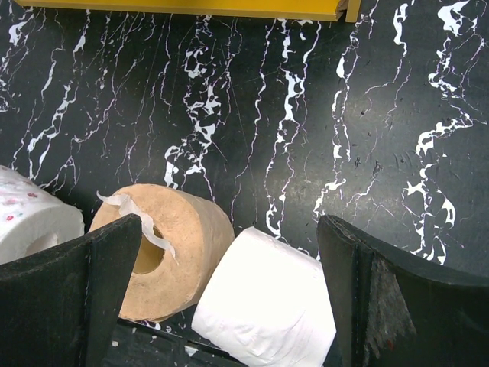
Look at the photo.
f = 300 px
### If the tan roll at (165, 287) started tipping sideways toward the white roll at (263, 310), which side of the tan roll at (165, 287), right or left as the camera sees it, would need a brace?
right

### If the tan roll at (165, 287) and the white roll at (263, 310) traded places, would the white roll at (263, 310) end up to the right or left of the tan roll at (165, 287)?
left

